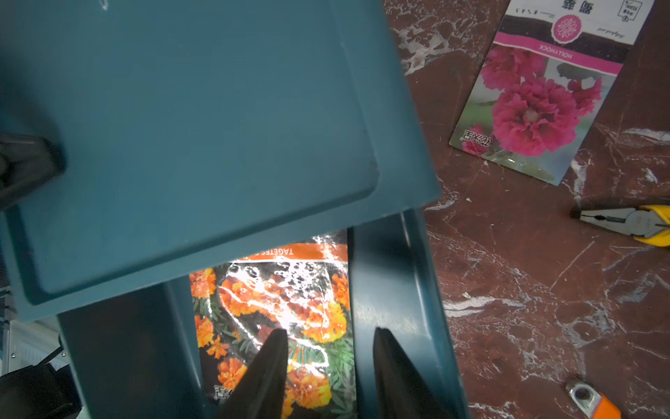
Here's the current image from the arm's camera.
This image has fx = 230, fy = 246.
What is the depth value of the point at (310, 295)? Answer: 14.7 cm
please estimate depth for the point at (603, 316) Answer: 23.7 cm
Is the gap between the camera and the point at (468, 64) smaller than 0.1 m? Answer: No
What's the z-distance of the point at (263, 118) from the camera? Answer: 7.6 cm
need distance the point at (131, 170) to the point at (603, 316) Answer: 40.0 cm
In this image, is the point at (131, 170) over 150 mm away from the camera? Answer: No
